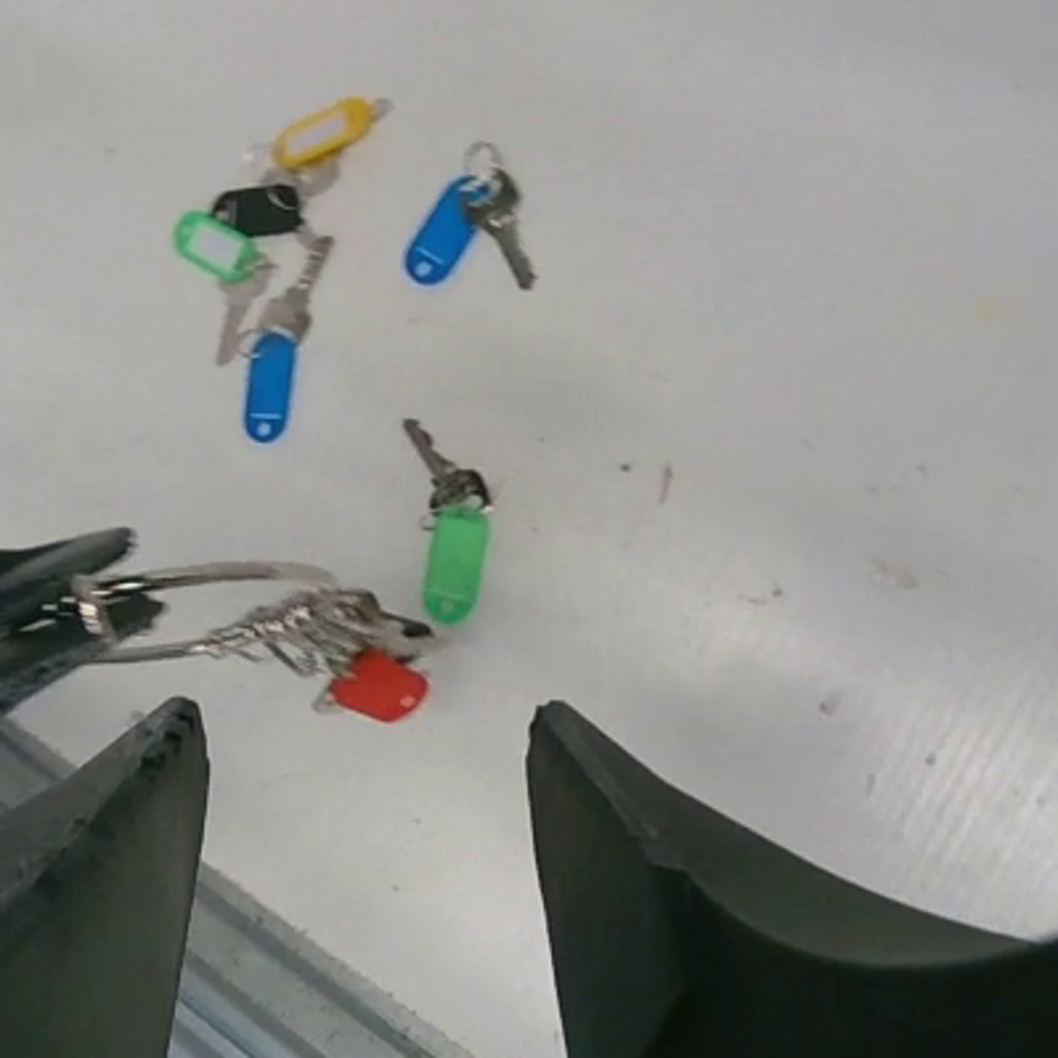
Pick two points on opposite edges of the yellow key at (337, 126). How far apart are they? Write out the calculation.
Actual span: about 5.5 cm
Endpoints: (273, 158), (385, 103)
Span in the image = sqrt((385 - 273)^2 + (158 - 103)^2) = 125 px
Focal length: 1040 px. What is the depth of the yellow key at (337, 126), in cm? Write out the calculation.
Depth = focal length * actual span / span in the image = 1040 * 5.5 / 125 = 45.8 cm
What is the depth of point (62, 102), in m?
0.523
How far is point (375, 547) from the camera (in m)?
0.435
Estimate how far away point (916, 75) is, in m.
0.359
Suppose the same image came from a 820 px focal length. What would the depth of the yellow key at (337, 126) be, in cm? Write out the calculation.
Depth = focal length * actual span / span in the image = 820 * 5.5 / 125 = 36.1 cm
